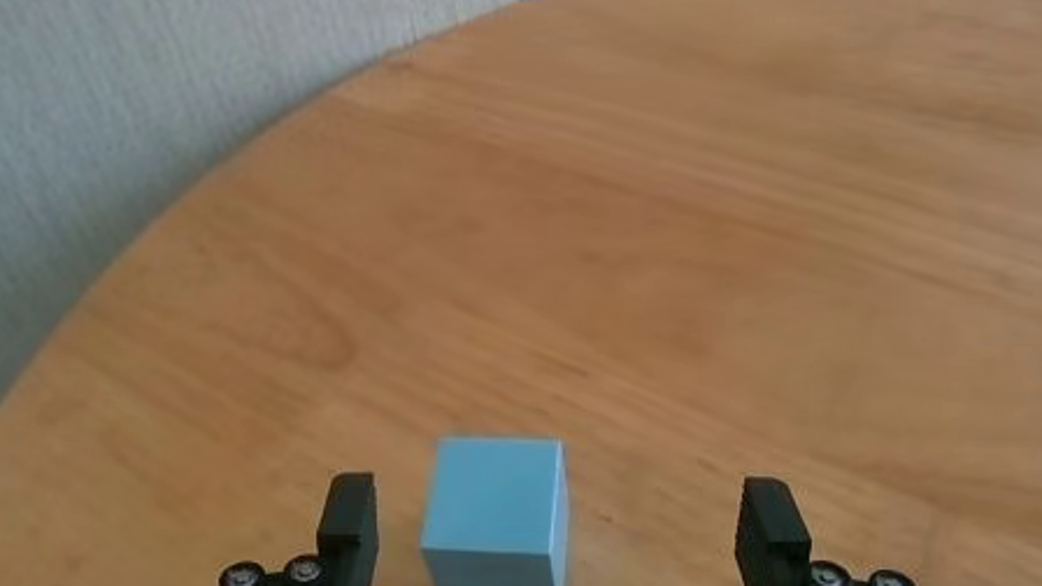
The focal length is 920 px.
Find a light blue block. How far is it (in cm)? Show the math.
Position in the image: (494, 540)
Edges: (427, 519), (566, 527)
Size in the image = sqrt((566 - 427)**2 + (527 - 519)**2) = 139 px
True size ~ 3.2 cm
Distance from the camera = focal length * true size / size in the image = 920 * 3.2 / 139 = 21.2 cm
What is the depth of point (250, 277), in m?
0.315
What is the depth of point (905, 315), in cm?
27.0
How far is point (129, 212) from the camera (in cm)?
39.3
